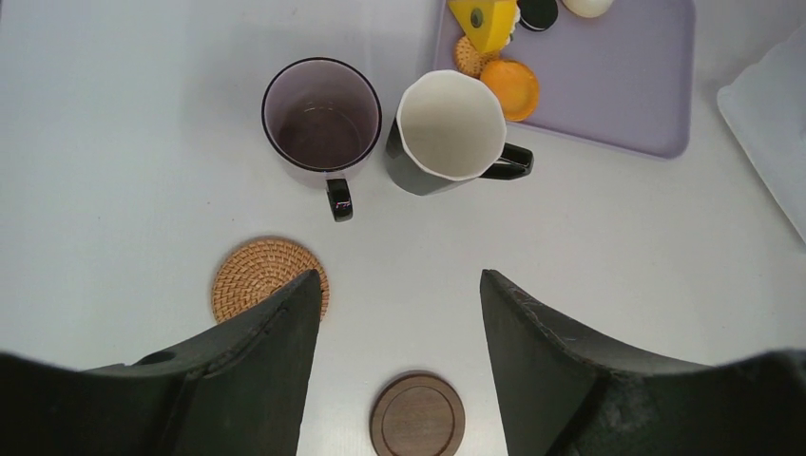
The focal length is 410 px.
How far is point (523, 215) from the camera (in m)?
0.422
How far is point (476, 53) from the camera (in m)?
0.413
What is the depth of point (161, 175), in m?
0.356
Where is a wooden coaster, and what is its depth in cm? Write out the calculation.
Location: (418, 412)
Endpoints: (372, 415), (464, 415)
Size in pixels = 464 - 372 = 92 px
Physical size ≈ 8.7 cm
Distance from the camera = focal length · physical size / size in pixels = 410 · 8.7 / 92 = 38.8 cm
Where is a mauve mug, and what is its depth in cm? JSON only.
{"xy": [320, 99], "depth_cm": 36.3}
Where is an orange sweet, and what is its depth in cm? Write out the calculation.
Location: (508, 76)
Endpoints: (497, 61), (530, 113)
Size in pixels = √((530 - 497)² + (113 - 61)²) = 62 px
Physical size ≈ 6.1 cm
Distance from the camera = focal length · physical size / size in pixels = 410 · 6.1 / 62 = 40.3 cm
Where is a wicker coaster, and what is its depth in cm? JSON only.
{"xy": [267, 263], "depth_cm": 36.3}
